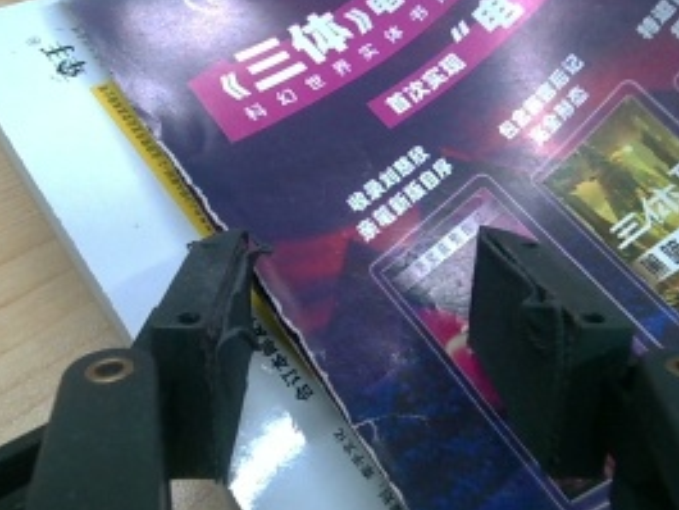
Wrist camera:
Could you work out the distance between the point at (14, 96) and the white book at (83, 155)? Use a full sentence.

The estimated distance from the white book at (83, 155) to the point at (14, 96) is 27 millimetres.

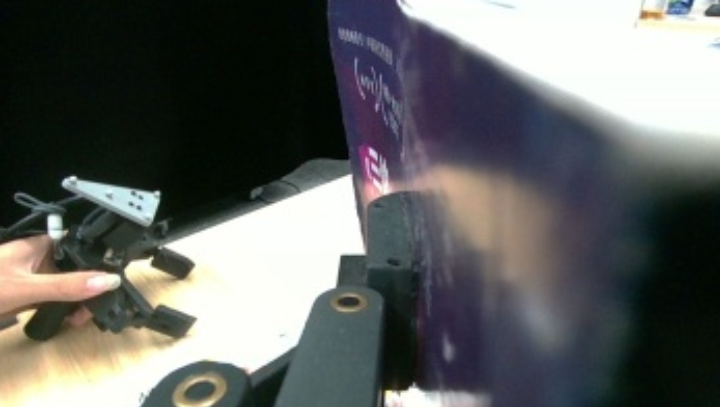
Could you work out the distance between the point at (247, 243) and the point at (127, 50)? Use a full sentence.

The estimated distance from the point at (127, 50) to the point at (247, 243) is 961 millimetres.

